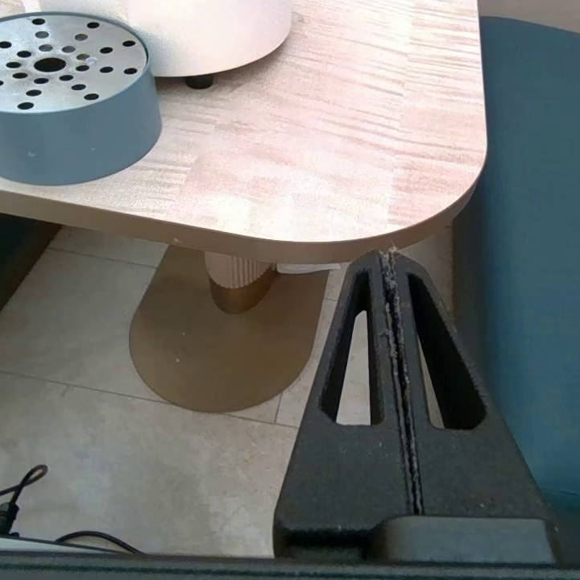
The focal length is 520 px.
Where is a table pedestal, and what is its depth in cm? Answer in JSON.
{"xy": [217, 359], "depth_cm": 108.9}
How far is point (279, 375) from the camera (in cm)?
107.5
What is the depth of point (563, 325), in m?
0.658
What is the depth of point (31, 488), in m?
0.902
